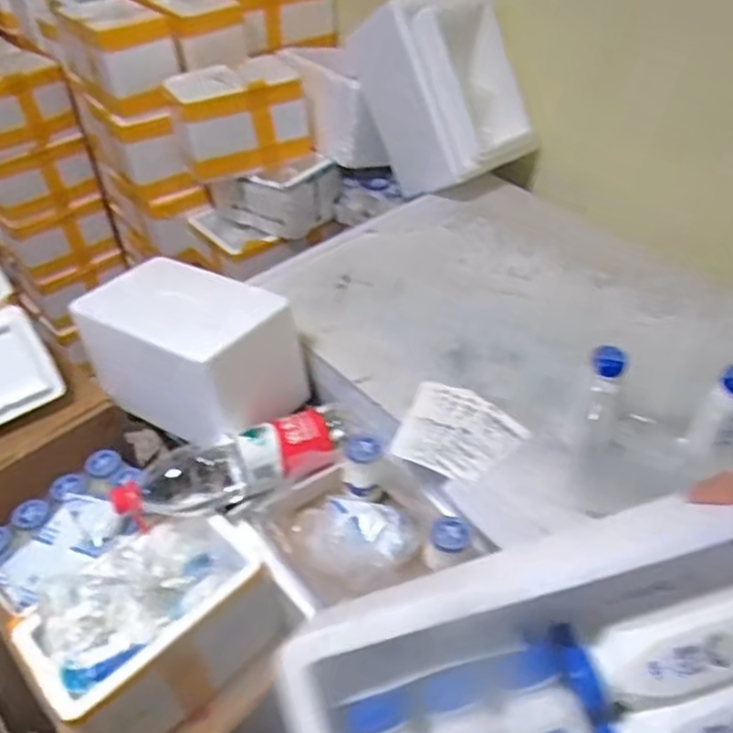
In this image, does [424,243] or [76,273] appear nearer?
[424,243]

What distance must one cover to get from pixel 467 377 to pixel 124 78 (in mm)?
969

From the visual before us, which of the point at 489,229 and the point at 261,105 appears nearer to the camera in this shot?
the point at 489,229

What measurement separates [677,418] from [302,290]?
59.2 centimetres

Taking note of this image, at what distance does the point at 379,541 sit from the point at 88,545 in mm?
375

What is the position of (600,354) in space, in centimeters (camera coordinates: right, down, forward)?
(26.8, -1.4, 76.9)

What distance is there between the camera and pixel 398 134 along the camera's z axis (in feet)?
4.421

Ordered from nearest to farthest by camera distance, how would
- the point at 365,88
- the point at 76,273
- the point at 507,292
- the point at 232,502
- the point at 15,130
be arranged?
the point at 232,502, the point at 507,292, the point at 365,88, the point at 15,130, the point at 76,273

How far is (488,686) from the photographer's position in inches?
17.60

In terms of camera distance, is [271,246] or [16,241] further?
[16,241]

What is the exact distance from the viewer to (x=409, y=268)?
114.8 centimetres

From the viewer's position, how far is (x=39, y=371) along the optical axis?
1012 mm

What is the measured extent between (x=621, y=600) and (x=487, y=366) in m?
0.485

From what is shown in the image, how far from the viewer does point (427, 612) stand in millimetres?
500

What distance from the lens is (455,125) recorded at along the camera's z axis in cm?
126.0

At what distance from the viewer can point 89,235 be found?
1925 mm

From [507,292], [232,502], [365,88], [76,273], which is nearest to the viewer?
[232,502]

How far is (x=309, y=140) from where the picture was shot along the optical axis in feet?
4.838

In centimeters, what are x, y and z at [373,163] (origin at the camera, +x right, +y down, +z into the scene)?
(1.6, -42.3, 142.1)

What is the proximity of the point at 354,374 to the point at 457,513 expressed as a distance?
0.857ft

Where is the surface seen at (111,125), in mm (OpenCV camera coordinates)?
(-527, -502, 1455)

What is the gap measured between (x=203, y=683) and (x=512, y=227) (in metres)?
0.857

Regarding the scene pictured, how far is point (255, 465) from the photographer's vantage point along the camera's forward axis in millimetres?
895
